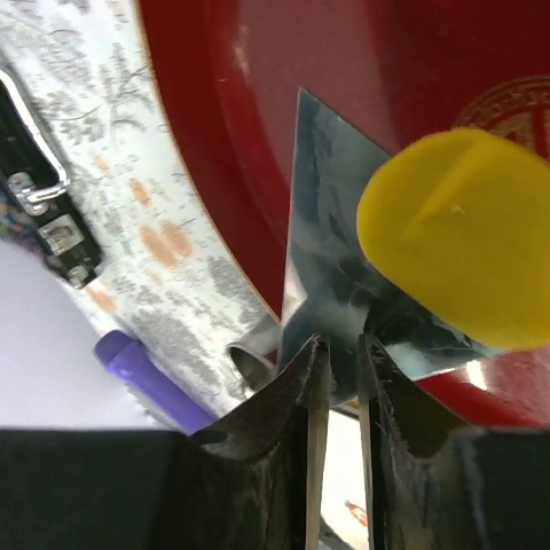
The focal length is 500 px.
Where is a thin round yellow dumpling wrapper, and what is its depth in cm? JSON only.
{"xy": [481, 234], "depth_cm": 10.7}
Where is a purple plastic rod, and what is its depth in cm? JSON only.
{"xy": [120, 350], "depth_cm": 56.6}
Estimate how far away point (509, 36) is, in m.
0.126
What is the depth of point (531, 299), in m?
0.107
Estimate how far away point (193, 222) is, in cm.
30.9
